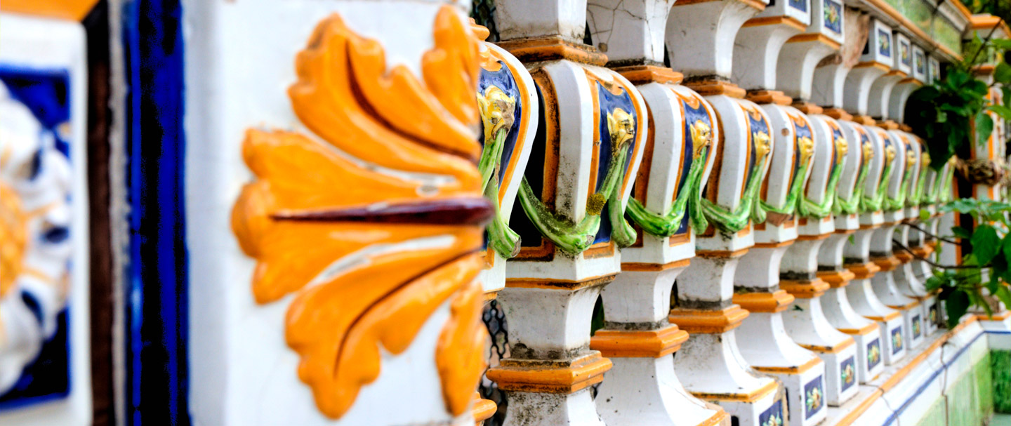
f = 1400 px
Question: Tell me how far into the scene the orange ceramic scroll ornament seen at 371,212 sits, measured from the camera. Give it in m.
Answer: Its depth is about 0.711 meters.

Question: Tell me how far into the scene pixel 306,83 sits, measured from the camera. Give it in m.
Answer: Its depth is about 0.708 meters.

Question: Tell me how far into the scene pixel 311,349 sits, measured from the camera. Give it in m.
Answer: Its depth is about 0.706 meters.

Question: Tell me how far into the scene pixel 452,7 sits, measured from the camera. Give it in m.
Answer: Its depth is about 0.733 meters.

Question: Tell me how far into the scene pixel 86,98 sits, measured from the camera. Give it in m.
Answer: Its depth is about 0.683 meters.

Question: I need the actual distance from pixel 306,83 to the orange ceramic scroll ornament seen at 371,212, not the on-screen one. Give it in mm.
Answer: About 73 millimeters apart.

